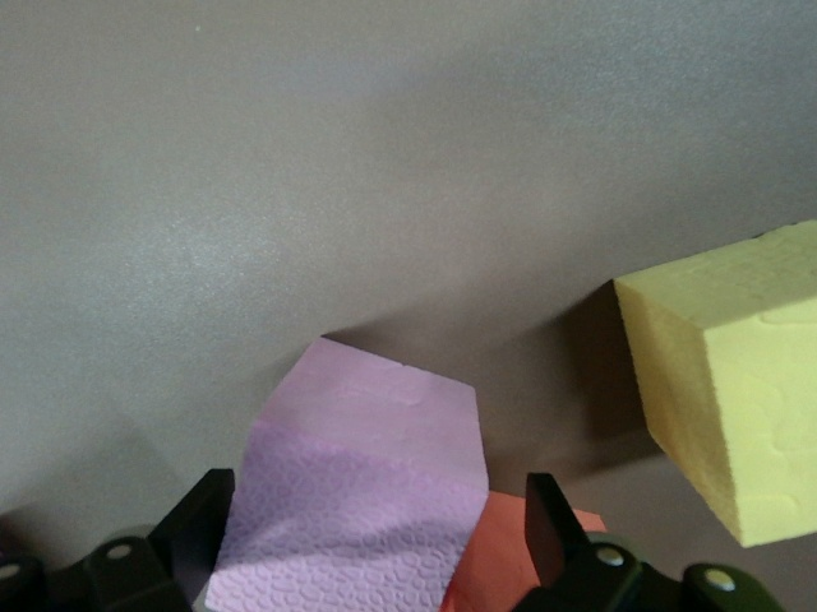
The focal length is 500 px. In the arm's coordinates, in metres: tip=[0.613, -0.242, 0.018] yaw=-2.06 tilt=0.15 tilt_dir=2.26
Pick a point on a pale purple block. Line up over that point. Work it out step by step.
Pale purple block: pixel (361, 496)
Where the gripper would land: (381, 498)
Error right in the picture ≈ 0.001 m
Error up in the picture ≈ 0.028 m
Picture right, in the arm's axes = (cos(yaw), sin(yaw)) = (cos(-2.06), sin(-2.06)) = (-0.470, -0.883)
Picture up, in the arm's axes = (-sin(yaw), cos(yaw)) = (0.883, -0.470)
Move = error right × picture right + error up × picture up = 0.001 × (-0.470, -0.883) + 0.028 × (0.883, -0.470) = (0.024, -0.014) m
Target = tip + move = (0.613, -0.242) + (0.024, -0.014) = (0.637, -0.256) m
Distance to move = √(0.024² + (-0.014)²) = 0.028 m
Lined up to begin with (within 0.02 m)? 0.028 ≥ 0.02, so no
